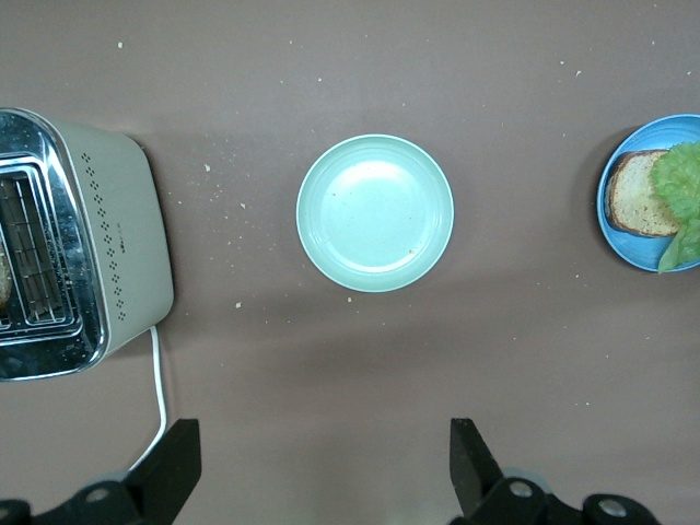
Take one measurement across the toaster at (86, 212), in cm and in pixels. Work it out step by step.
True span ≈ 24.1 cm
Opposite edges: (86, 126), (86, 368)
Span in pixels = 368 - 126 = 242 px
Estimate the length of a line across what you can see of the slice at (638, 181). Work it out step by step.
True span ≈ 10.6 cm
Opposite edges: (635, 152), (645, 235)
Span in pixels = √((645 - 635)² + (235 - 152)²) = 84 px
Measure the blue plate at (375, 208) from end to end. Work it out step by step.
True span ≈ 19.7 cm
Opposite edges: (296, 213), (453, 213)
Span in pixels = 453 - 296 = 157 px
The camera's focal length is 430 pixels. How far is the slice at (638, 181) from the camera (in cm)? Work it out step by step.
Distance = focal length · true span / span in pixels = 430 · 10.6 / 84 = 54.3 cm
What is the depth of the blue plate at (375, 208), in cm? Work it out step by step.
Distance = focal length · true span / span in pixels = 430 · 19.7 / 157 = 54.0 cm
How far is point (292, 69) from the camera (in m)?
0.524
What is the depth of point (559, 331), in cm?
58.8
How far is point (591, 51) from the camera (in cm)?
52.5
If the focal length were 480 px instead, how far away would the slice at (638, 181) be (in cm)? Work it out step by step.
Distance = focal length · true span / span in pixels = 480 · 10.6 / 84 = 60.6 cm
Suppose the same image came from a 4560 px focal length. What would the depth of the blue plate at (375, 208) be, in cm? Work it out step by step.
Distance = focal length · true span / span in pixels = 4560 · 19.7 / 157 = 572.2 cm
